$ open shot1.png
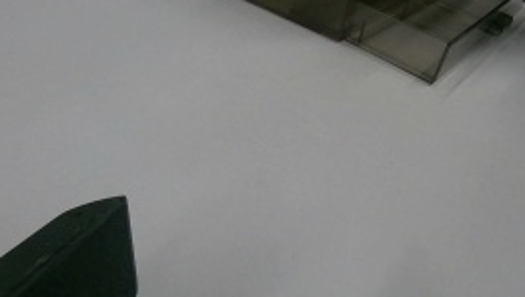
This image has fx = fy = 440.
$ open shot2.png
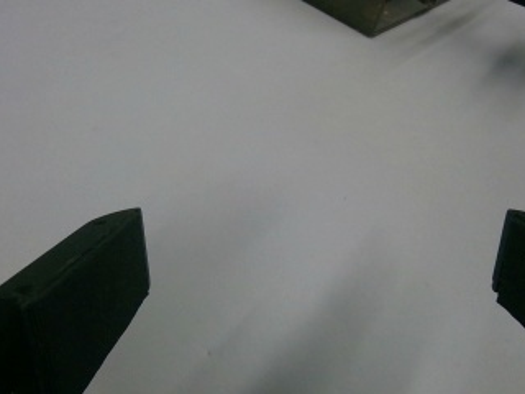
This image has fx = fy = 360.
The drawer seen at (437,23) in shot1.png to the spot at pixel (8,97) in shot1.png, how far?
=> ~0.329m
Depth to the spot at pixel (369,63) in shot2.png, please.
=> Somewhere near 0.293m.
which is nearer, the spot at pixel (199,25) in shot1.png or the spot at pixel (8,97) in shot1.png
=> The nearer one is the spot at pixel (8,97) in shot1.png.
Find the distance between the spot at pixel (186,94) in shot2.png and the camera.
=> 0.232m, roughly.
